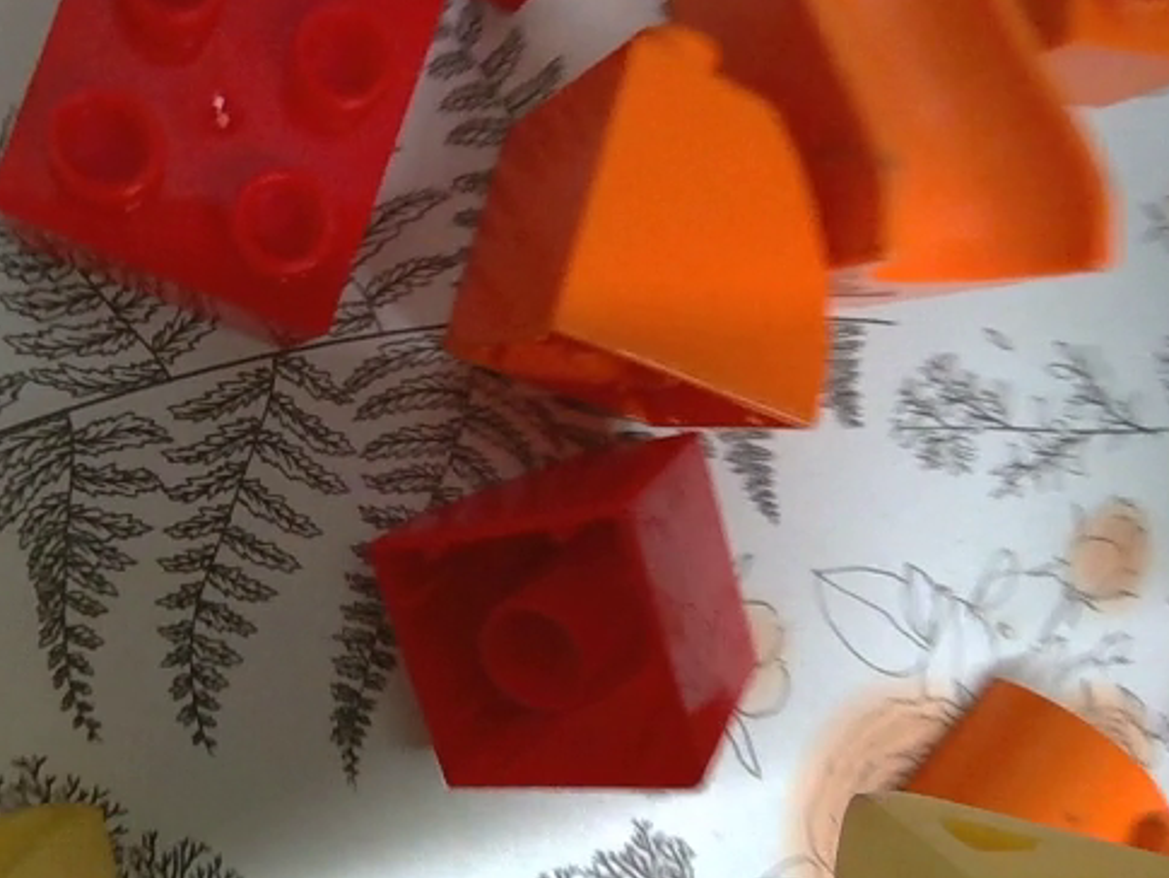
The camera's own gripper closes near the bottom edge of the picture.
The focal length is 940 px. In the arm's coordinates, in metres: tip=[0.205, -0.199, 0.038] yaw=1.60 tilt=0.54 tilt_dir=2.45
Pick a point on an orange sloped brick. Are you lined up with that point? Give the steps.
Orange sloped brick: pixel (659, 242)
Spot straight below the gripper: (404, 764)
Offset right in the picture ≈ 0.016 m
Offset up in the picture ≈ 0.059 m
Picture right, in the arm's axes = (cos(yaw), sin(yaw)) = (cos(1.60), sin(1.60)) = (-0.029, 1.000)
Picture up, in the arm's axes = (-sin(yaw), cos(yaw)) = (-1.000, -0.029)
Move = offset right × picture right + offset up × picture up = 0.016 × (-0.029, 1.000) + 0.059 × (-1.000, -0.029) = (-0.059, 0.014) m
Target = tip + move = (0.205, -0.199) + (-0.059, 0.014) = (0.146, -0.185) m
Length of the move = √((-0.059)² + 0.014²) = 0.061 m
Lined up (within 0.02 m)? 0.061 ≥ 0.02, so no
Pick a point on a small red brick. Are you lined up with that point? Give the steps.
Small red brick: pixel (562, 616)
Spot straight below the gripper: (404, 764)
Offset right in the picture ≈ 0.012 m
Offset up in the picture ≈ 0.022 m
Picture right, in the arm's axes = (cos(yaw), sin(yaw)) = (cos(1.60), sin(1.60)) = (-0.029, 1.000)
Picture up, in the arm's axes = (-sin(yaw), cos(yaw)) = (-1.000, -0.029)
Move = offset right × picture right + offset up × picture up = 0.012 × (-0.029, 1.000) + 0.022 × (-1.000, -0.029) = (-0.022, 0.011) m
Target = tip + move = (0.205, -0.199) + (-0.022, 0.011) = (0.183, -0.188) m
Length of the move = √((-0.022)² + 0.011²) = 0.025 m
Lined up (within 0.02 m)? 0.025 ≥ 0.02, so no
